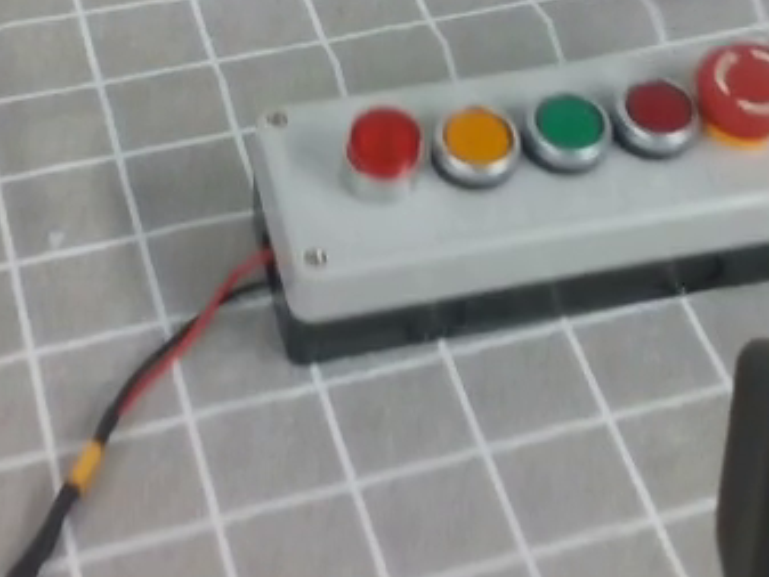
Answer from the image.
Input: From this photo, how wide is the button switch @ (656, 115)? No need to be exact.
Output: Just about 3 centimeters.
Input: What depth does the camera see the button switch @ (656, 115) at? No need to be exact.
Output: Estimated at 47 centimeters.
